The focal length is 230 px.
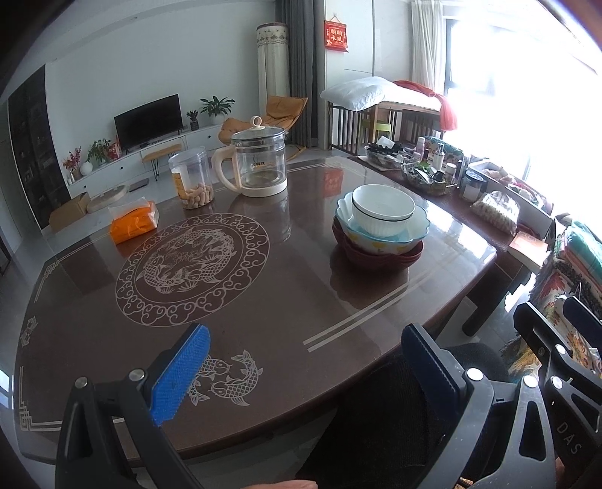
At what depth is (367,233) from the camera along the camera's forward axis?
36.1 cm

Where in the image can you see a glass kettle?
(259,161)

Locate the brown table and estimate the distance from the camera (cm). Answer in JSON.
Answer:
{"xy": [282, 300], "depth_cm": 36.3}

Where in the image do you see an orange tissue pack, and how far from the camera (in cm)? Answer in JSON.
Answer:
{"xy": [133, 222], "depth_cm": 48.7}

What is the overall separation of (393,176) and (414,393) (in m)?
0.892

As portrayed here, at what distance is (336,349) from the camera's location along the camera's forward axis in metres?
0.299

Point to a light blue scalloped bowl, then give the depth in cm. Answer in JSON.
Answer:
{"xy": [413, 228], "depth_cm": 36.1}

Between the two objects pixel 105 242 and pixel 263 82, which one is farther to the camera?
pixel 263 82

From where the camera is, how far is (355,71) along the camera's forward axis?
78.74 inches

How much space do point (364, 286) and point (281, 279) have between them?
0.468 ft

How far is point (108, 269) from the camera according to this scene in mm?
415

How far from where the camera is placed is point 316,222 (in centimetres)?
52.4

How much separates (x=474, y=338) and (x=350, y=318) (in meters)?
0.848

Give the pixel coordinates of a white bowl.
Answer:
(382, 209)

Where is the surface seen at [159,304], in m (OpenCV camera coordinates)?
(-0.259, 0.082, 0.351)

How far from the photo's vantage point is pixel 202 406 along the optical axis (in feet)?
0.761

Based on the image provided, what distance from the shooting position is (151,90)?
1.723 meters

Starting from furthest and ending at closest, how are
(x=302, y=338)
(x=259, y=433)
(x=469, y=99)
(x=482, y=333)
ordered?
(x=469, y=99), (x=482, y=333), (x=302, y=338), (x=259, y=433)

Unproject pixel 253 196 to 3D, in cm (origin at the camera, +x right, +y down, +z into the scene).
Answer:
(-14.2, -17.4, 61.8)

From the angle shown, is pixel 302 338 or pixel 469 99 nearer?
pixel 302 338

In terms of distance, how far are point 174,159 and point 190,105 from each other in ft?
8.049

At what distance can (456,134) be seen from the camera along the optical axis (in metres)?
2.320
